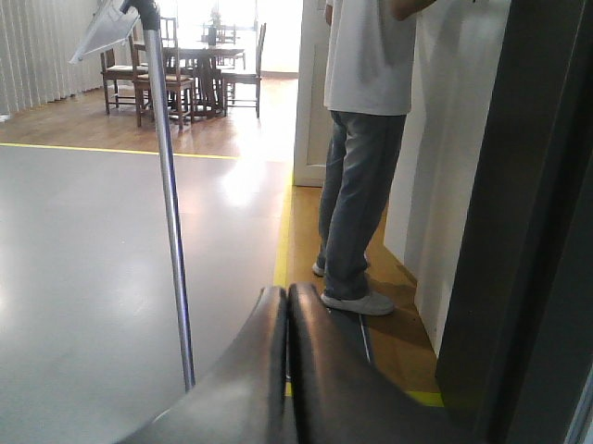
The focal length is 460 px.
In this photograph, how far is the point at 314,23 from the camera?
2.482 metres

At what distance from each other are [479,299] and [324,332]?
3.676 feet

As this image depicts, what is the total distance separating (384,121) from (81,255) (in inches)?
58.19

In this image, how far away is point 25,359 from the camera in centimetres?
146.7

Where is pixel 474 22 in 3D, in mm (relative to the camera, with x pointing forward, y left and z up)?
(1310, -535, 509)

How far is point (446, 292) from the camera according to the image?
1.469 meters

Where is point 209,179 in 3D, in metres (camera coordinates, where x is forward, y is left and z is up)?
(3.106, 0.520, 0.147)

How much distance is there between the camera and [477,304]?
1.106 m

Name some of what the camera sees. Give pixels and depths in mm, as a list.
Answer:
- metal pole [171,204]: 865 mm
- person [361,139]: 1513 mm
- grey floor [84,278]: 1911 mm

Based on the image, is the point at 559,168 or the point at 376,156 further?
the point at 376,156

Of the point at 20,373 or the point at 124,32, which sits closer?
the point at 124,32

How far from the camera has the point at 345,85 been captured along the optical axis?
1481mm

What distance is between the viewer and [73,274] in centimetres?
194.2

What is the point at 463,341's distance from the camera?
118.5 centimetres

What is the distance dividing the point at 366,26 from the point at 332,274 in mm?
880

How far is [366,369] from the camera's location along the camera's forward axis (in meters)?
0.076

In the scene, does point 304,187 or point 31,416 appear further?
point 304,187

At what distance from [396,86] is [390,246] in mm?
825
